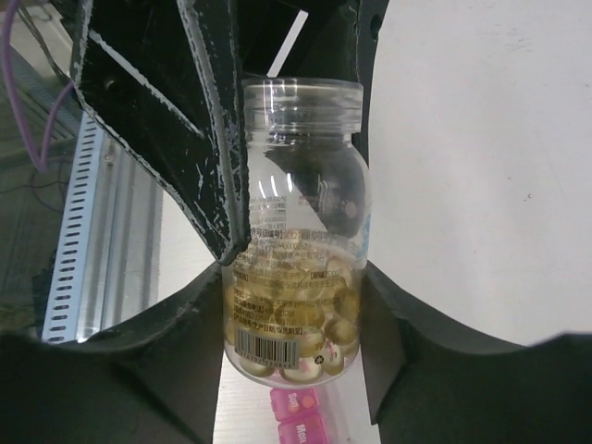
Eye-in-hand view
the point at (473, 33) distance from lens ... 48.2 centimetres
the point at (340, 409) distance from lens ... 32.5 centimetres
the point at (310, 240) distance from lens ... 10.5 centimetres
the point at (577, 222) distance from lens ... 36.8 centimetres
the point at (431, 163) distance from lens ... 41.2 centimetres
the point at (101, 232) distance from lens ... 42.4 centimetres
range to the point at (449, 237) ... 37.6 centimetres
